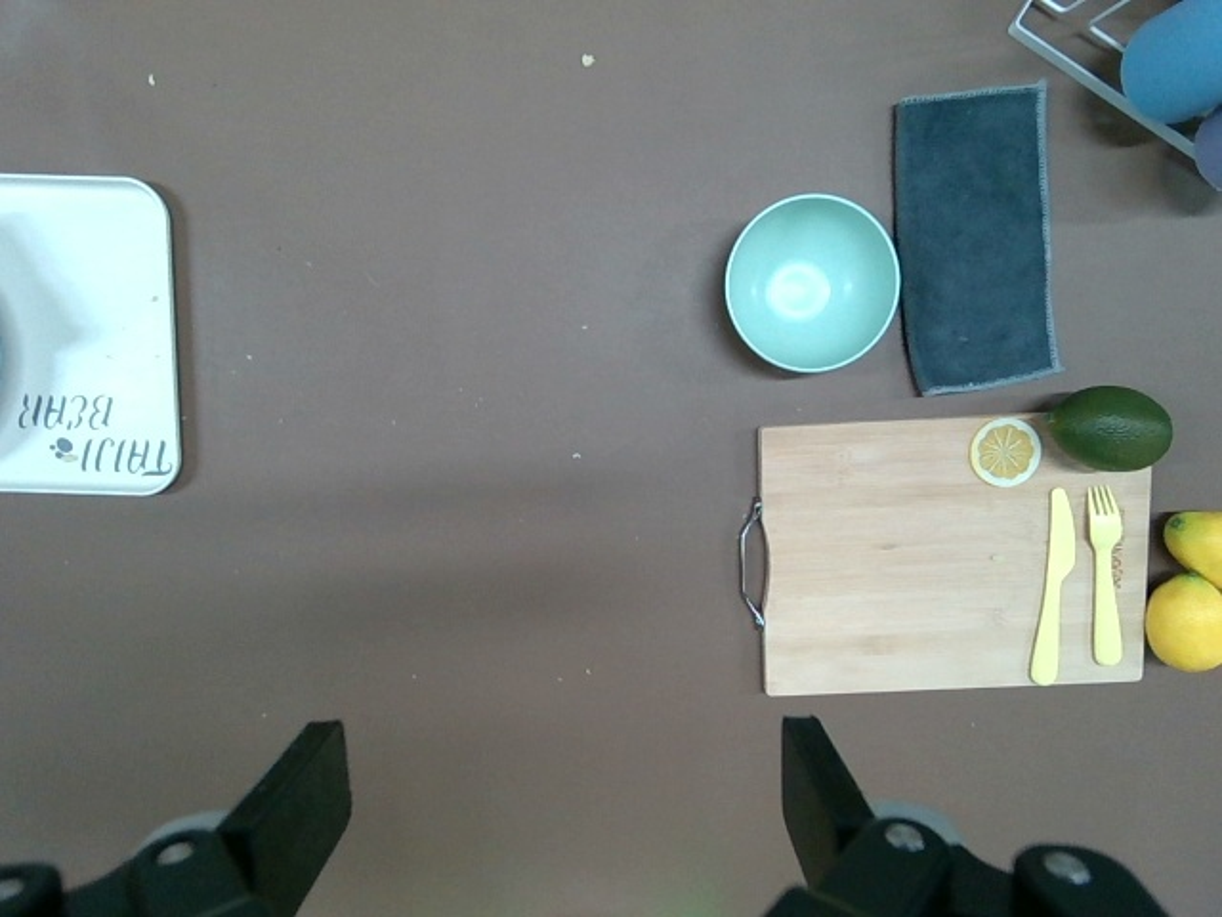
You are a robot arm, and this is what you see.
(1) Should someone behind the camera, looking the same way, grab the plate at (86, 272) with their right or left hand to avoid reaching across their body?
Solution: left
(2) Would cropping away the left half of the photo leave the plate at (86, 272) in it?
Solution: no
